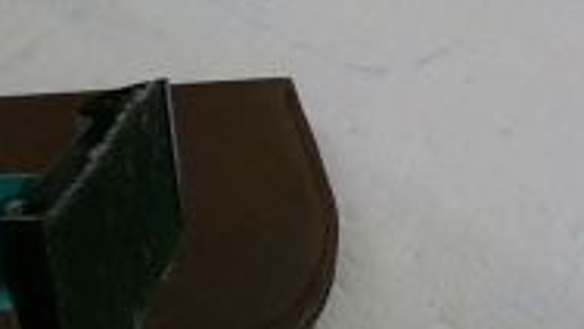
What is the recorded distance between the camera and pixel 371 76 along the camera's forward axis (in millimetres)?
233

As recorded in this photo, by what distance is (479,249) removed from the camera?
0.624 feet

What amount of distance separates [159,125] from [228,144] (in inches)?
2.60

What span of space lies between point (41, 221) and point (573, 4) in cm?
23.9

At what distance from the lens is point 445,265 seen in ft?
0.61

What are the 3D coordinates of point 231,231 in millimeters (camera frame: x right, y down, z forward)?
(-14, 16, 162)

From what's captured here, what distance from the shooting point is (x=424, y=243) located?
0.19 meters

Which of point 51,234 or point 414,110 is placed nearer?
point 51,234

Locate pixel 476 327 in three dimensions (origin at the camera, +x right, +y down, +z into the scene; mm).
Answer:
(49, 43, 176)

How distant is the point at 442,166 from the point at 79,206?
14.6 cm

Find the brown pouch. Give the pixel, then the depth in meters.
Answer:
(228, 218), 0.164 meters

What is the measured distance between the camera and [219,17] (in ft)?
0.82

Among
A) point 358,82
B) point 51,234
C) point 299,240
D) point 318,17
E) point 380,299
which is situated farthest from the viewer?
point 318,17

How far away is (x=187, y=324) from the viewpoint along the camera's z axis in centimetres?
14.9

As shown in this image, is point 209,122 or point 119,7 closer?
point 209,122

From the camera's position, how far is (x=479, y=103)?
0.738ft

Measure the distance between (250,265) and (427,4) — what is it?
144mm

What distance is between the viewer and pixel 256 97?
188 mm
